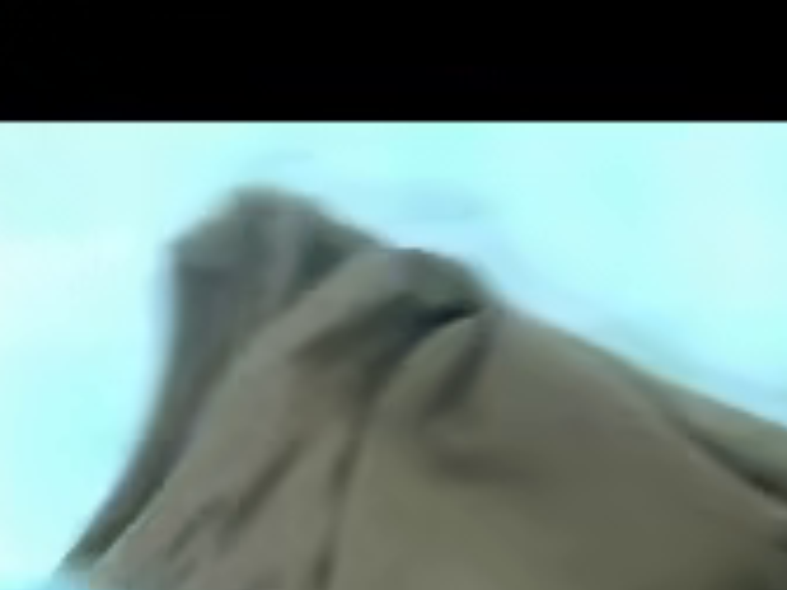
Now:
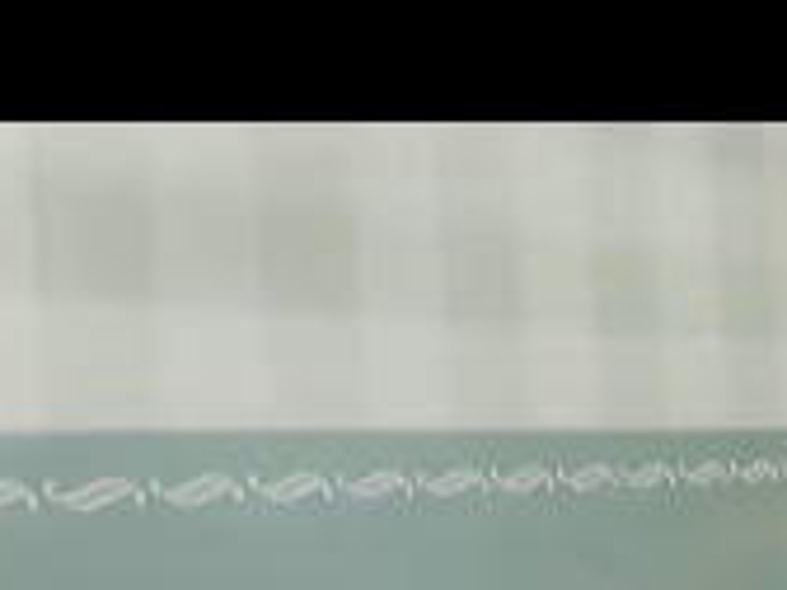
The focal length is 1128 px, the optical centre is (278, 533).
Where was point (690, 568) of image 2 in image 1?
out of view
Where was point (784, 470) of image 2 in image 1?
out of view
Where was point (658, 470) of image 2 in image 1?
out of view
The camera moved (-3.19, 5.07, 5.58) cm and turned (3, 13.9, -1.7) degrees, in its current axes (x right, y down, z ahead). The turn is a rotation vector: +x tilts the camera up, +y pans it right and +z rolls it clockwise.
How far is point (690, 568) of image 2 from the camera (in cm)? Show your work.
Match in image 1: out of view, so can't triangulate
Depth: about 48.3 cm
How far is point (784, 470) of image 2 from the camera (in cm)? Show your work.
Match in image 1: out of view, so can't triangulate
Depth: about 52.0 cm
